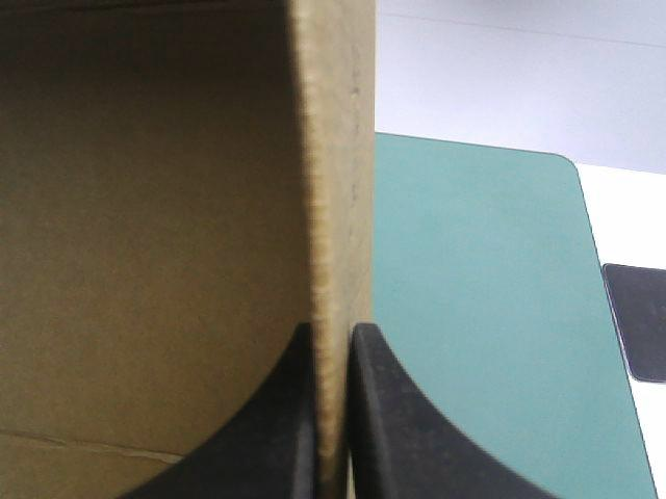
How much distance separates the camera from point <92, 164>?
0.192 meters.
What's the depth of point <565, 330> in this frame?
0.577 meters.
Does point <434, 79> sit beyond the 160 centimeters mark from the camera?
No.
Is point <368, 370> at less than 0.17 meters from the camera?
Yes.
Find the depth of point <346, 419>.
0.102 meters.
